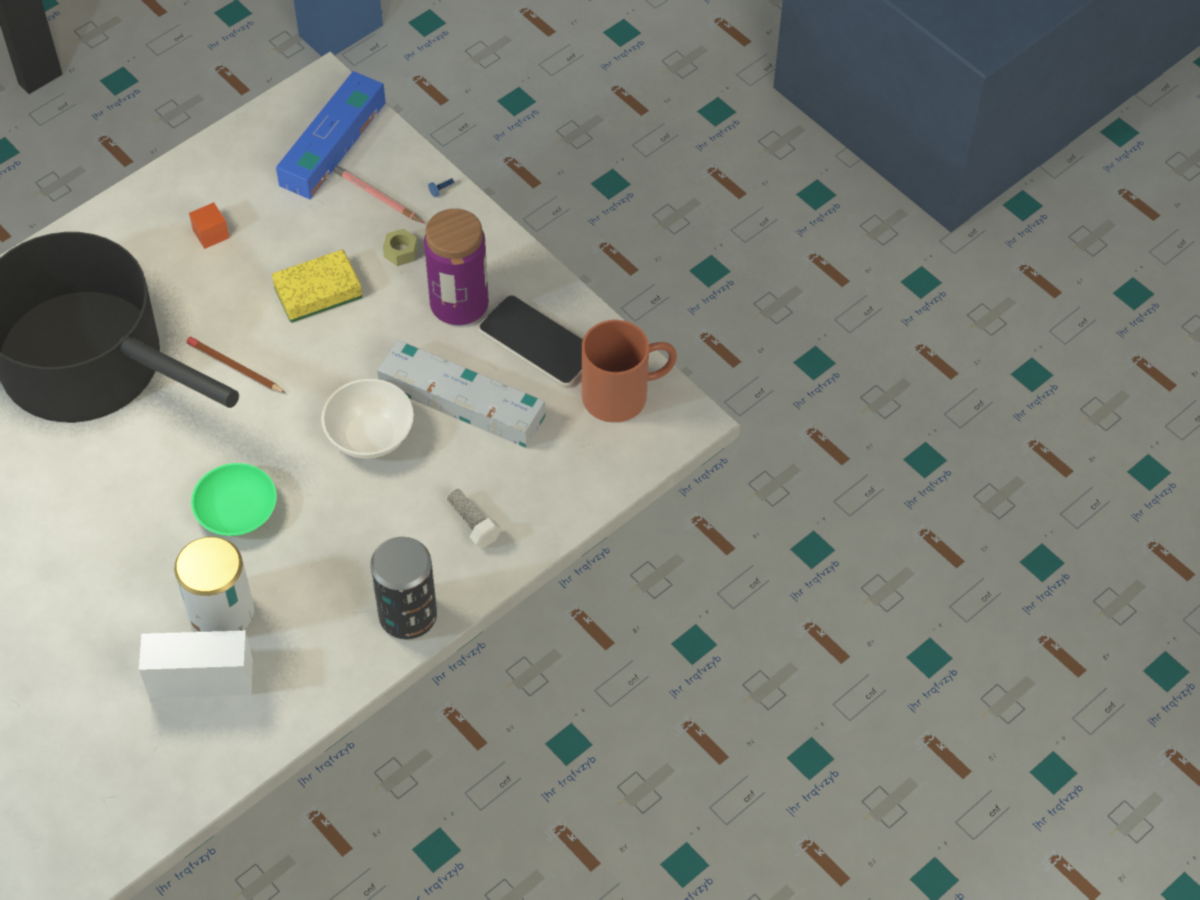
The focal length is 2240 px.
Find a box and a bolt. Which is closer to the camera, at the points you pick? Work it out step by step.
Box: pixel (331, 135), depth ≈ 284.2 cm
Bolt: pixel (474, 519), depth ≈ 255.4 cm
Compare the depths: 255.4 < 284.2
Closer: bolt
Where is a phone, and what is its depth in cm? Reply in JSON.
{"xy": [535, 340], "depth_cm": 270.9}
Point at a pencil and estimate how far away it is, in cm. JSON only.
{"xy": [233, 364], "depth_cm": 268.4}
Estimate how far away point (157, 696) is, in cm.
245.0
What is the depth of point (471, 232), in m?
2.62
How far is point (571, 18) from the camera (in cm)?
392.9
